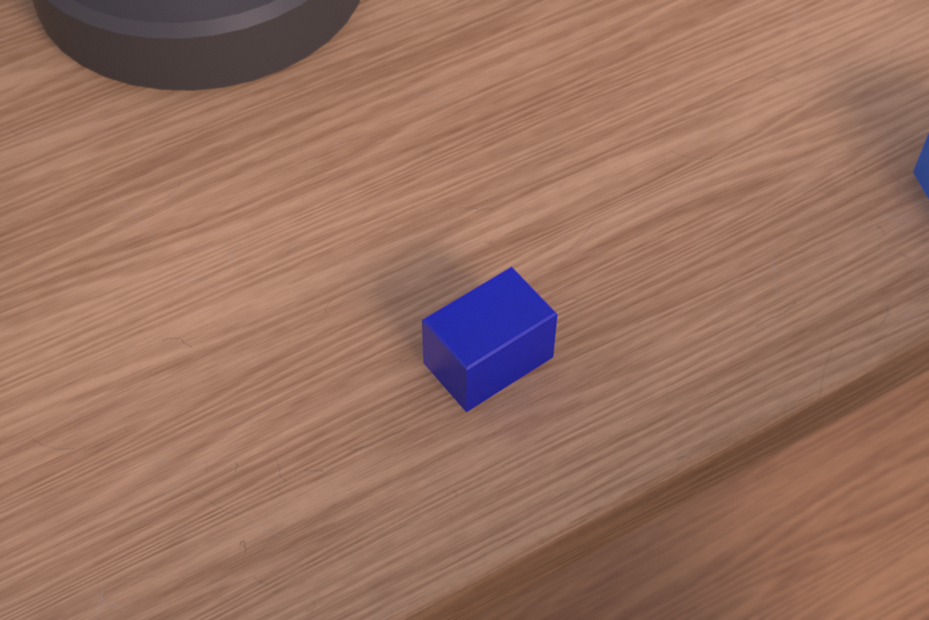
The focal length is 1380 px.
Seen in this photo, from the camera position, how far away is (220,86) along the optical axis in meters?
0.532

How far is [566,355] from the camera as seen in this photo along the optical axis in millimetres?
466

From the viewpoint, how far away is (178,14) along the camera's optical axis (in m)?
0.512

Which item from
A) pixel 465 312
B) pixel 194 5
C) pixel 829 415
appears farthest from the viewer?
pixel 194 5

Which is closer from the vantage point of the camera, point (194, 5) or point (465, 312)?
point (465, 312)

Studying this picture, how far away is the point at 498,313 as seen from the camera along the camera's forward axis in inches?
17.44

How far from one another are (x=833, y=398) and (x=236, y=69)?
252 millimetres

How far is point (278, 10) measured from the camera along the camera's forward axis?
51.8 centimetres

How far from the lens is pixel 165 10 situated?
1.685 ft

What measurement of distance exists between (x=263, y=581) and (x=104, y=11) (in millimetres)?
228

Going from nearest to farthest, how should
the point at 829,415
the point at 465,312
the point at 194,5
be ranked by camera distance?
the point at 465,312, the point at 829,415, the point at 194,5

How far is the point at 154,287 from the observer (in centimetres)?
48.2

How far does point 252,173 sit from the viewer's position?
513 millimetres

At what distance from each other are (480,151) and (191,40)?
11.5cm

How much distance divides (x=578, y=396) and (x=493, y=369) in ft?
0.109

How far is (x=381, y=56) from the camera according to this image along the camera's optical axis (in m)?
0.549

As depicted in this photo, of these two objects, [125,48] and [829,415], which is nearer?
[829,415]

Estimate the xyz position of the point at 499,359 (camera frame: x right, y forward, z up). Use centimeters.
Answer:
(1.1, 44.0, -1.6)

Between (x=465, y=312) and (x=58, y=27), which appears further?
(x=58, y=27)

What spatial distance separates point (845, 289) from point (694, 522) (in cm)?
73.0

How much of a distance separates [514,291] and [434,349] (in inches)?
1.27

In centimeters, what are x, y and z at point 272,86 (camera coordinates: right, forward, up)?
(-7.5, 54.0, 8.8)

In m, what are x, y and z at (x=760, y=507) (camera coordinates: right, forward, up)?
(0.256, 1.194, -0.170)
